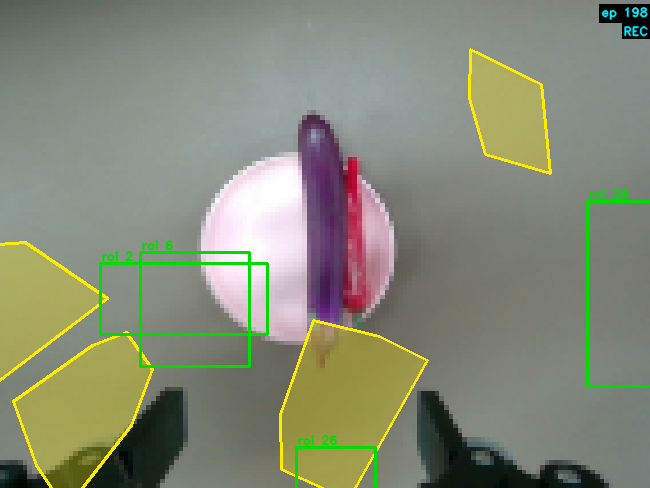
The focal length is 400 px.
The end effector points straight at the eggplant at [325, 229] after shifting 7 mm to the right and 62 mm up.
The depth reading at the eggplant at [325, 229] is 368 mm.
